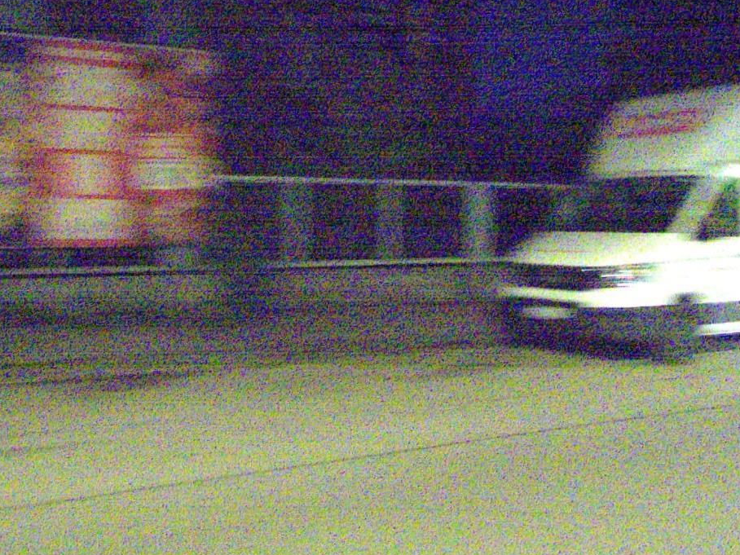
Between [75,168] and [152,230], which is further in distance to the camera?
[152,230]

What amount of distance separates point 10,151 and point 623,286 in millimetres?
7259

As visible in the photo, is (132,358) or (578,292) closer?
(132,358)

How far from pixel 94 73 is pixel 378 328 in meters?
4.76

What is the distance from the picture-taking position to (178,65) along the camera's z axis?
10401 mm

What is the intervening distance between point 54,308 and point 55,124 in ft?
7.36

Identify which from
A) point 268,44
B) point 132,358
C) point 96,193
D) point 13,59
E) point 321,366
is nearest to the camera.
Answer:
point 132,358

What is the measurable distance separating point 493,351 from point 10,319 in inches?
223

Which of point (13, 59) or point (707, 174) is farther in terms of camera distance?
point (707, 174)

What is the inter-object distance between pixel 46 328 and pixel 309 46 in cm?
1219

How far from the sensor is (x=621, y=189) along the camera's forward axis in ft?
38.9

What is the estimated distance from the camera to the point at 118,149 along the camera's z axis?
1004 cm

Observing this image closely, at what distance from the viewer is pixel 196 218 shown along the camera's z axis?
35.3 feet

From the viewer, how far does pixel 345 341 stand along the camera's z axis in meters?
9.49

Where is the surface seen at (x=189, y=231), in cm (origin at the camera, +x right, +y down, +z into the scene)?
(-247, -59, 1072)

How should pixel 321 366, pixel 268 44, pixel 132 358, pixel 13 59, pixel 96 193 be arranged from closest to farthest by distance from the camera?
pixel 132 358 → pixel 321 366 → pixel 13 59 → pixel 96 193 → pixel 268 44

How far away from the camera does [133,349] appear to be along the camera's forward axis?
26.3 feet

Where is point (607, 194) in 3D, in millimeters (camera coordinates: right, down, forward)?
(3215, -1129, 11848)

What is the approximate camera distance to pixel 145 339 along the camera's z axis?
27.8ft

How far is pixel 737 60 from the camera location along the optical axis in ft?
60.6

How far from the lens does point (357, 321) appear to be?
34.1 feet

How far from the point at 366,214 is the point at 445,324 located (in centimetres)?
971

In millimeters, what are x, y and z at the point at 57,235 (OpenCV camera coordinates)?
(-3955, -502, 9688)
